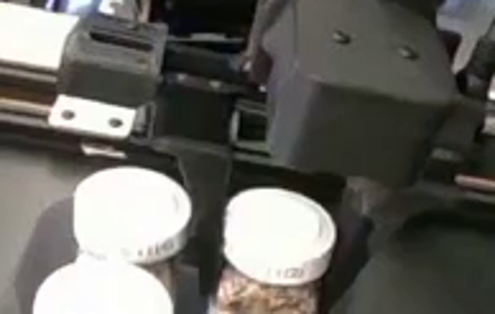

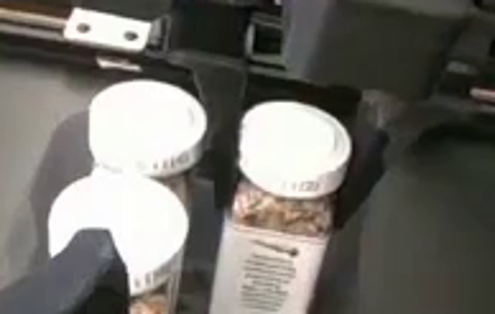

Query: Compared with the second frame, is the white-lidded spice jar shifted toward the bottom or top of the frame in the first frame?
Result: bottom
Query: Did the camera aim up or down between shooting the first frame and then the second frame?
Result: down
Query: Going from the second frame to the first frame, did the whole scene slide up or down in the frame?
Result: down
